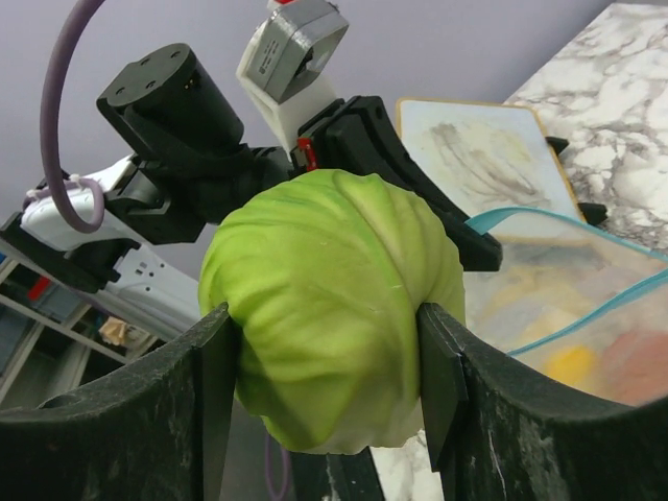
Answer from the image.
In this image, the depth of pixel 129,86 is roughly 26 cm.
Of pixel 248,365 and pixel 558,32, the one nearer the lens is pixel 248,365.
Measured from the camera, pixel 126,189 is 35 cm away.
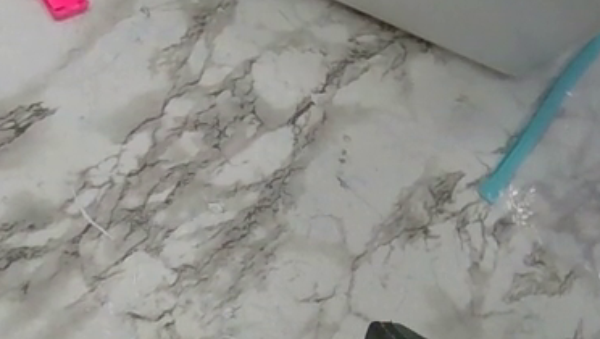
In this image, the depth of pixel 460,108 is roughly 58 cm.
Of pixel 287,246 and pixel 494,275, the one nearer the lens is pixel 287,246.
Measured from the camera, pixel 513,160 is 58 cm away.
